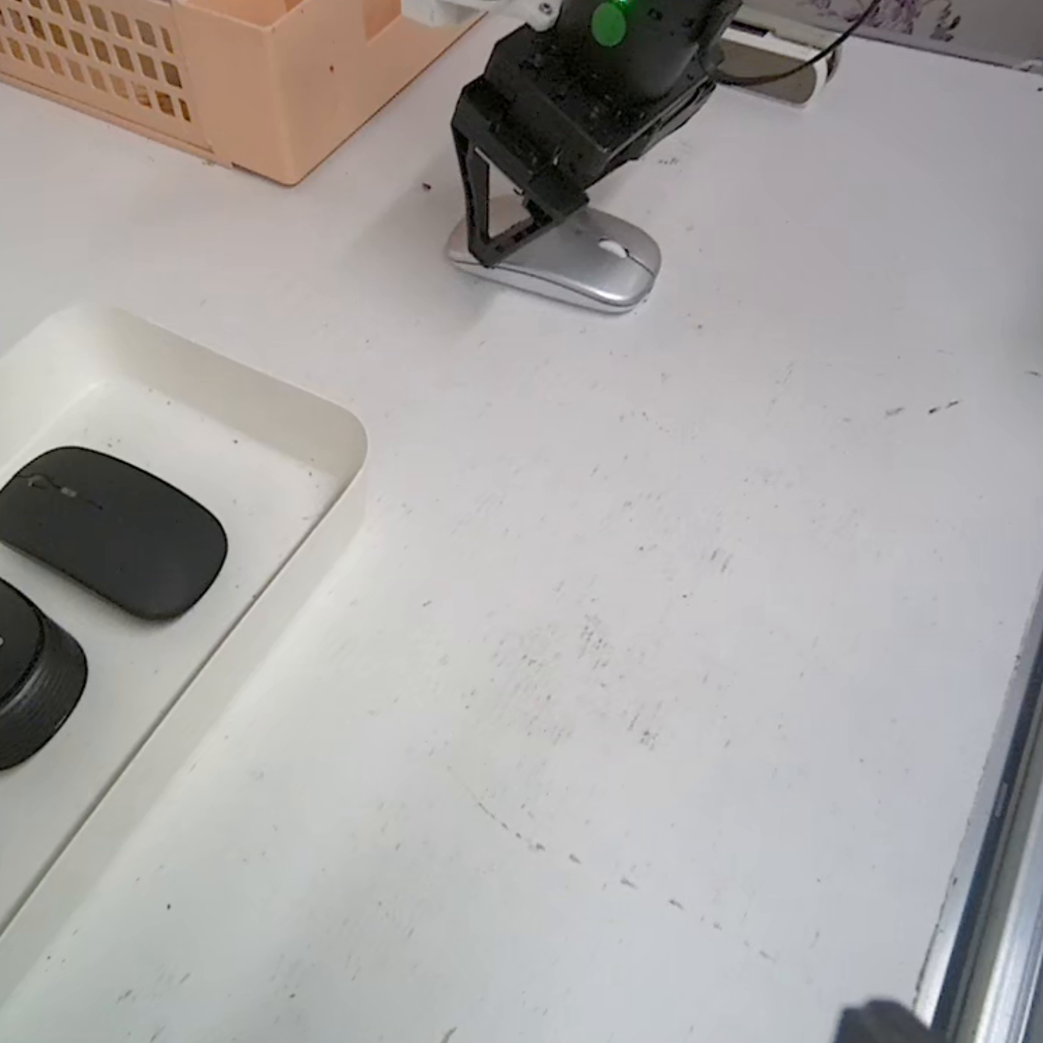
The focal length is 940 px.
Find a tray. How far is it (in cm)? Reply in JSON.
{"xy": [116, 385], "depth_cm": 47.7}
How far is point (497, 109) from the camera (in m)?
0.403
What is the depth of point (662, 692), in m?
0.356
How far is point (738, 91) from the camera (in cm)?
57.8
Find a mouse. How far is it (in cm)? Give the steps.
Pixel: (88, 513)
Endpoints: (79, 583), (143, 470)
Size in pixels = √((143 − 79)² + (583 − 470)²) = 130 px
Real size ≈ 5.5 cm
Depth = focal length × real size / size in pixels = 940 × 5.5 / 130 = 39.8 cm
